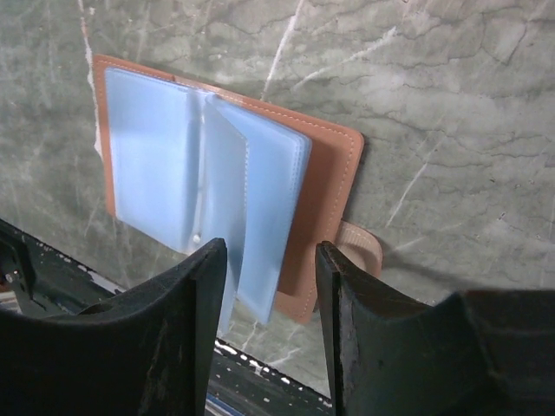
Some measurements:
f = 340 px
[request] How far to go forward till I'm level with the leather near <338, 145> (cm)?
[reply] ~2.8 centimeters
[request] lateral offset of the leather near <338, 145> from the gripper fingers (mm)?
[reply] Right by 26 millimeters
